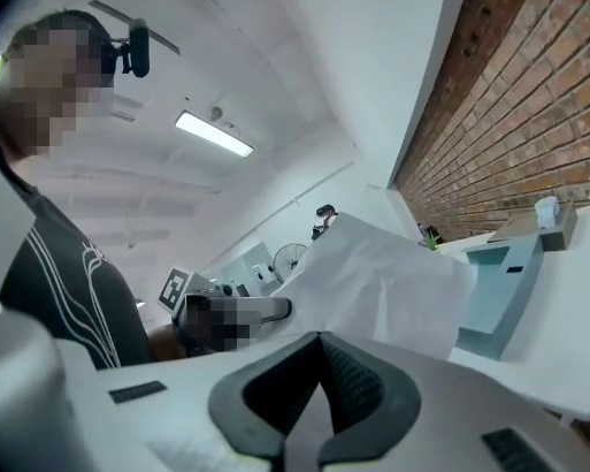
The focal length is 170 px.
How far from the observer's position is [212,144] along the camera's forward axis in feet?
8.29

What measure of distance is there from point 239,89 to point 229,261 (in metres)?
3.45

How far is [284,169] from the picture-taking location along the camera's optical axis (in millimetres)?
3220

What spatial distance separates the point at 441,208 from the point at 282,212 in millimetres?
2660

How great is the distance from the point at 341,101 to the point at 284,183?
5.872 ft

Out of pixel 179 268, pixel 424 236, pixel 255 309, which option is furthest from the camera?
pixel 424 236

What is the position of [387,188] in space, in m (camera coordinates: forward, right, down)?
(2.309, 1.352, -0.727)

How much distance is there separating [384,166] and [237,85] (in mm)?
1964

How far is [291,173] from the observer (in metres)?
3.18

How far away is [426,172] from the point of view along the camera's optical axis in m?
1.14

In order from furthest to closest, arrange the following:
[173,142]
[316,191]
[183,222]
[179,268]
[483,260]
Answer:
[183,222], [316,191], [173,142], [483,260], [179,268]

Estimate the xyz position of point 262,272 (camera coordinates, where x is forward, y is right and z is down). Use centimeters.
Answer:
(379.3, -71.6, 79.0)

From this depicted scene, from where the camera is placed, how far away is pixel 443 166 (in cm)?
85.4

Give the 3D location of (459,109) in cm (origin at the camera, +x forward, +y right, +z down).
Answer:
(46.7, 70.9, -58.6)

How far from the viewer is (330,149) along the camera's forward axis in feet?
9.26

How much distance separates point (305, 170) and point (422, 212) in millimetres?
2103

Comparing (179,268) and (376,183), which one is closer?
(179,268)

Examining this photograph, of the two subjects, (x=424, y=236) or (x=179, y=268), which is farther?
(x=424, y=236)

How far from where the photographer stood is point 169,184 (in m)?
2.77

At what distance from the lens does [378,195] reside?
8.413 ft

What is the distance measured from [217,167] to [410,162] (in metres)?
3.17

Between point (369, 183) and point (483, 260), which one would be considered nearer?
point (483, 260)

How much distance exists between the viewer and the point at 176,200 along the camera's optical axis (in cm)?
351.8
